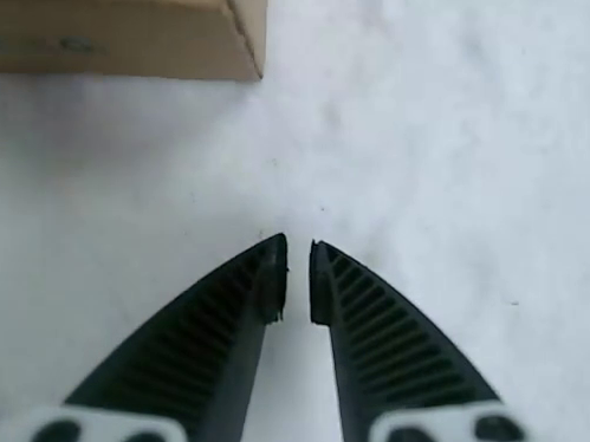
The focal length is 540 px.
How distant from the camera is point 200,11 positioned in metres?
0.10

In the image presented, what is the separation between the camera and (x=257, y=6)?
0.12m

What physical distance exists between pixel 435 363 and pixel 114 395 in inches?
2.09

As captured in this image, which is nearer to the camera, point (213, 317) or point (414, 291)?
point (213, 317)

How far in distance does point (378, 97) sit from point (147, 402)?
97 millimetres

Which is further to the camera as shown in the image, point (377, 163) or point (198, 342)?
point (377, 163)

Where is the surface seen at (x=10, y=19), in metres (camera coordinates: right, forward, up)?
(-0.057, 0.107, 0.041)

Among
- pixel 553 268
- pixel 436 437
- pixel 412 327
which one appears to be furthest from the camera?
pixel 553 268

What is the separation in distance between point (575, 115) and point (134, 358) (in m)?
0.12

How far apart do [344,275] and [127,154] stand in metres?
0.07

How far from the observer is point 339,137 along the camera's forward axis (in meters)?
0.14

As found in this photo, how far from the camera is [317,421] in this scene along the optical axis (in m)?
0.14

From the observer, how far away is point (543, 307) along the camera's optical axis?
5.50 inches

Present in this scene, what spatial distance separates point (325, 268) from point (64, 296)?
7.3cm

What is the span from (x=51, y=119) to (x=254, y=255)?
7.3 centimetres

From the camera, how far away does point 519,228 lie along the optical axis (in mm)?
141

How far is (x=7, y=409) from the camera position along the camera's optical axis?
0.476 feet

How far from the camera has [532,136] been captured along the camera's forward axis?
0.14 m

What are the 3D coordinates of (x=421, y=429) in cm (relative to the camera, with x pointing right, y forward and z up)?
(1.8, 7.9, -3.0)

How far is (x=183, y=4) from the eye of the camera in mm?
93

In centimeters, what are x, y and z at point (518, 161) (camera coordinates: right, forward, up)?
(6.0, 14.2, 1.6)

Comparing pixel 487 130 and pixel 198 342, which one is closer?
pixel 198 342

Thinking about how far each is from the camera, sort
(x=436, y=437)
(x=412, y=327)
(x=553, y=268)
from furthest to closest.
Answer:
(x=553, y=268), (x=412, y=327), (x=436, y=437)
